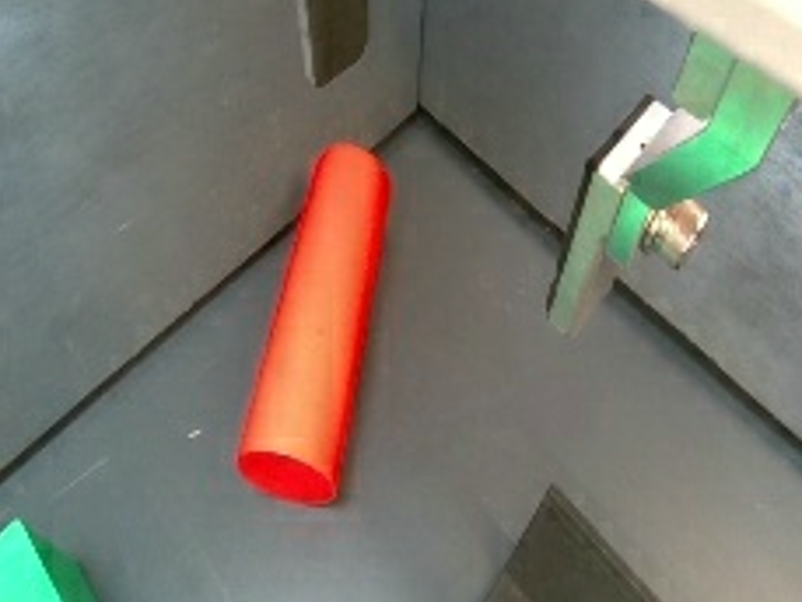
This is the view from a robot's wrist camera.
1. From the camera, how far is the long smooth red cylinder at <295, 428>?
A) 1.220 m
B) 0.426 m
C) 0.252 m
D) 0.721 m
C) 0.252 m
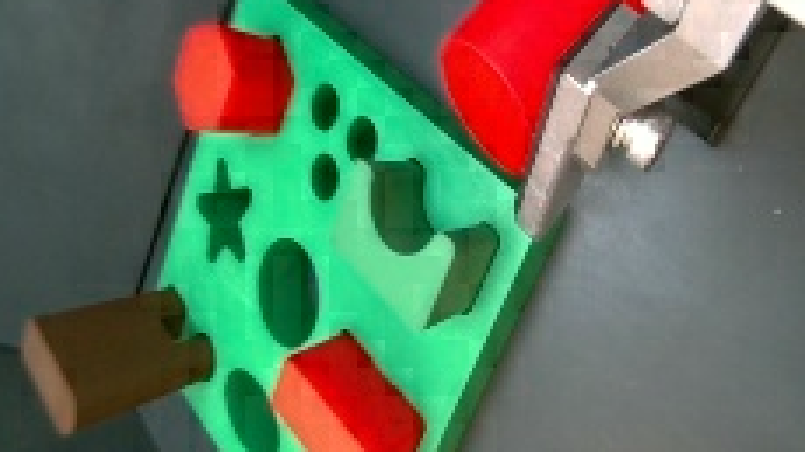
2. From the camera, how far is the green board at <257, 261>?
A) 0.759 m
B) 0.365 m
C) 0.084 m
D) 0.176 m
B) 0.365 m
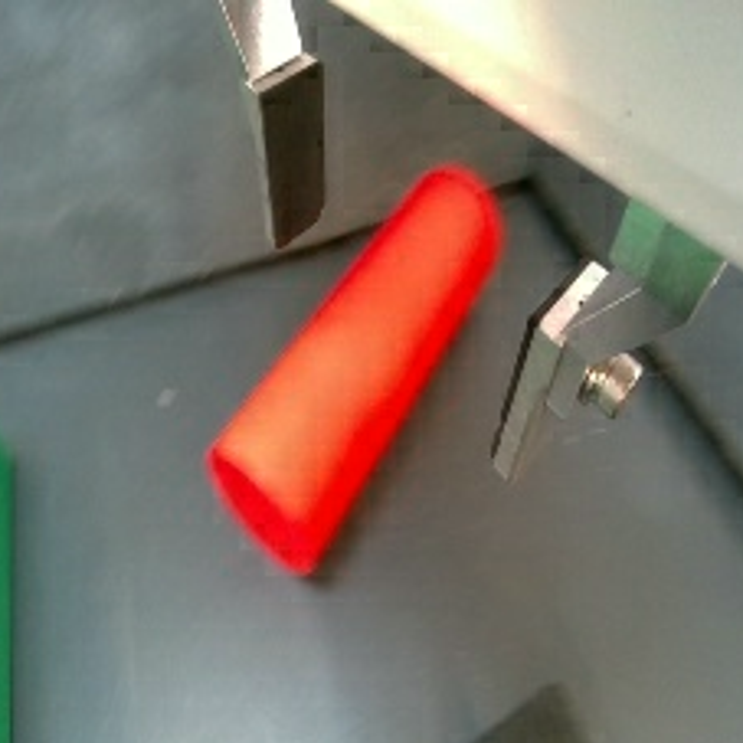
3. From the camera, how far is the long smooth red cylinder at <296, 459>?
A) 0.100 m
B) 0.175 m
B) 0.175 m
